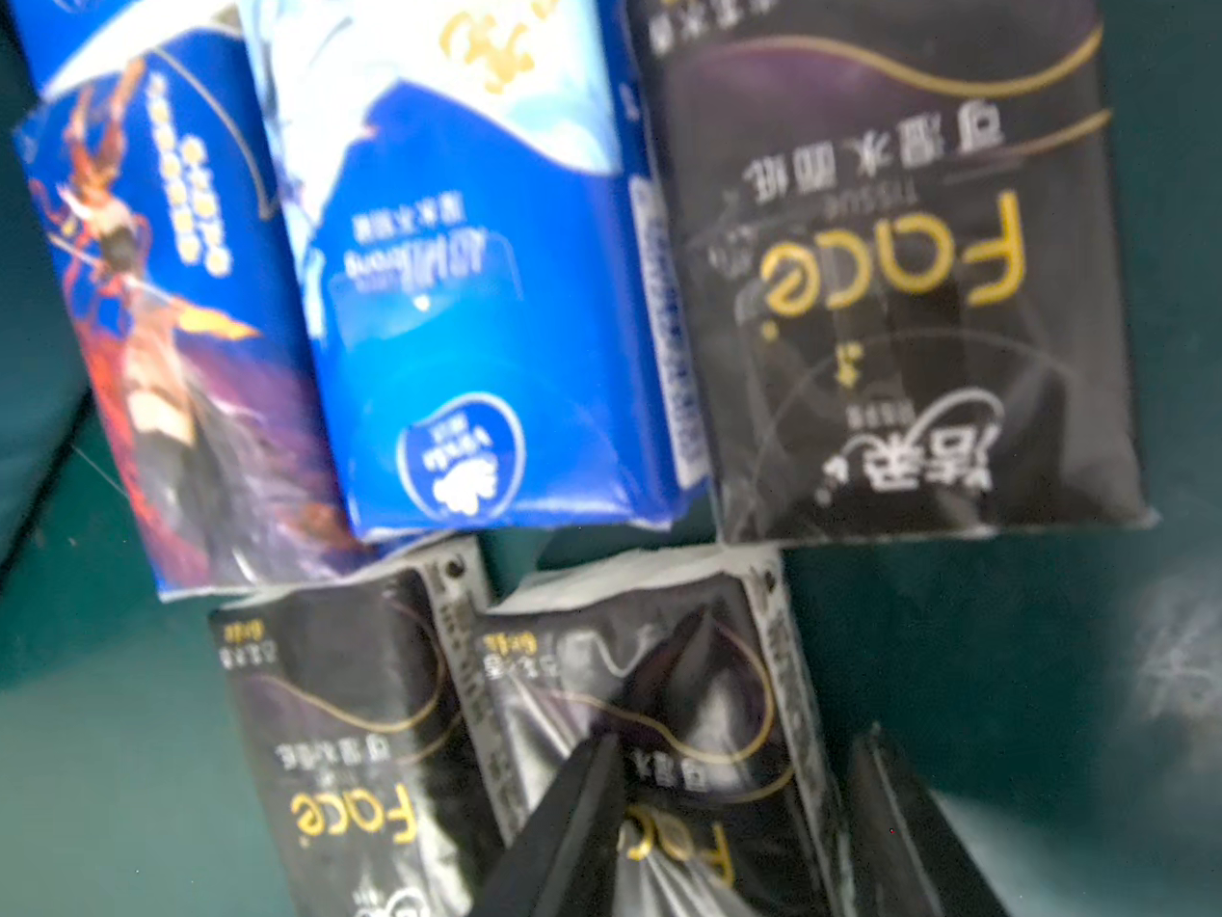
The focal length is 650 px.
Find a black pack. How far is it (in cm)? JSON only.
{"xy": [870, 58], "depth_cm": 6.7}
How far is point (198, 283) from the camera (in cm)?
9.2
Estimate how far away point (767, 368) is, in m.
0.075
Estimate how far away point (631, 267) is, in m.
0.076
